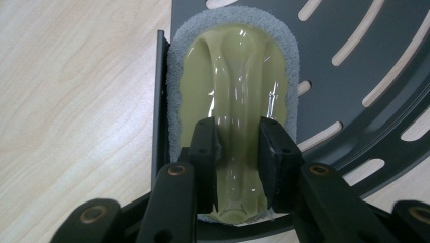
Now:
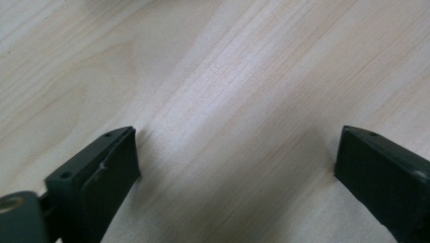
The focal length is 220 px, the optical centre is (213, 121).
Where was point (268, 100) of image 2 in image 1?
out of view
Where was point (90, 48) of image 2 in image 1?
out of view
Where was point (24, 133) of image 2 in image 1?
out of view
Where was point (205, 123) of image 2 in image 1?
out of view
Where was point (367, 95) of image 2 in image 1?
out of view
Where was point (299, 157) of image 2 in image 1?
out of view
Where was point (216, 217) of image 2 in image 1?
out of view
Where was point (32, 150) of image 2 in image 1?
out of view
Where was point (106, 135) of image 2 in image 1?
on the gripper
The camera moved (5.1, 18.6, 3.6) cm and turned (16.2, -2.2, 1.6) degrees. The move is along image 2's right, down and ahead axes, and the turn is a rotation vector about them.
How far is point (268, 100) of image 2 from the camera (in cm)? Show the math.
Match in image 1: out of view, so can't triangulate
Depth by eye ~ 10.3 cm
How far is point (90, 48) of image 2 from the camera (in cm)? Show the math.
Match in image 1: out of view, so can't triangulate
Depth by eye ~ 10.5 cm
